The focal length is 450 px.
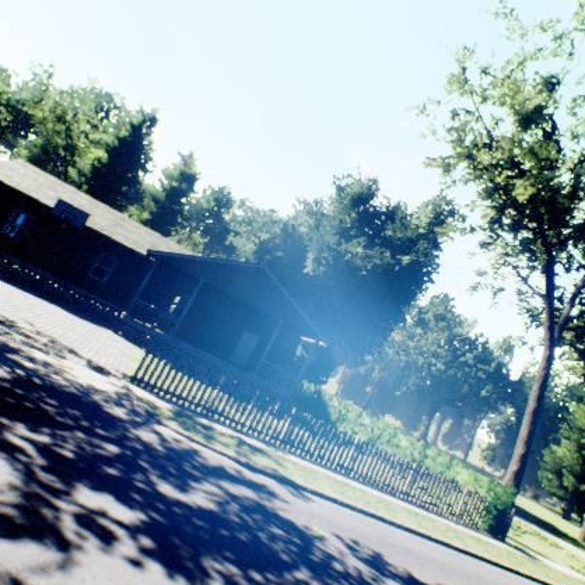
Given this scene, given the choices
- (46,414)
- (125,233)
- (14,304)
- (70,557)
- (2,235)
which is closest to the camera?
(70,557)

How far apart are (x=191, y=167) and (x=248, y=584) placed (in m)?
67.6

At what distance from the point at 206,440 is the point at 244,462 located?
1008mm

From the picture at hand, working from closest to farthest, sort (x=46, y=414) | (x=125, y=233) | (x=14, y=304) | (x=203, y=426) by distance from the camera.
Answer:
(x=46, y=414), (x=203, y=426), (x=14, y=304), (x=125, y=233)

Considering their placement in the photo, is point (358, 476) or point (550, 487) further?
point (550, 487)

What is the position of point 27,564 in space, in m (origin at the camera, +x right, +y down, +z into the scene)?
(-2.20, 2.27, 3.98)

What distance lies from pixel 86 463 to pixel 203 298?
23.3 metres

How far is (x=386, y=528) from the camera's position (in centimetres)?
1079

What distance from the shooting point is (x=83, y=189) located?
55.4 m

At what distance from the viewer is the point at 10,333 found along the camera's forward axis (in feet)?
40.1

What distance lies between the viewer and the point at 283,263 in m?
44.1

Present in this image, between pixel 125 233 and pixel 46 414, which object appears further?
pixel 125 233

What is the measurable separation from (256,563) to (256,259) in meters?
42.0

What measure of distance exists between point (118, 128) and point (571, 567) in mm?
63319

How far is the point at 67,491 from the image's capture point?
547cm

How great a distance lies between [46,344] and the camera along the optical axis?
13.0m

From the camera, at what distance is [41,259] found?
87.7ft

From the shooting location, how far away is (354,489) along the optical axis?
42.3ft

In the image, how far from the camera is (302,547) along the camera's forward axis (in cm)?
712

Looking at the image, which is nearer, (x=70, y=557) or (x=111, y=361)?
(x=70, y=557)

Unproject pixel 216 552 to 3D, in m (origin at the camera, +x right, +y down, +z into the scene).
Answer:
(-0.92, 3.18, 5.68)

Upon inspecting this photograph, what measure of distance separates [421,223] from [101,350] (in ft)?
110

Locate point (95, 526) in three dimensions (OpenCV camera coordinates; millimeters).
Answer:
(-2076, 2490, 5007)
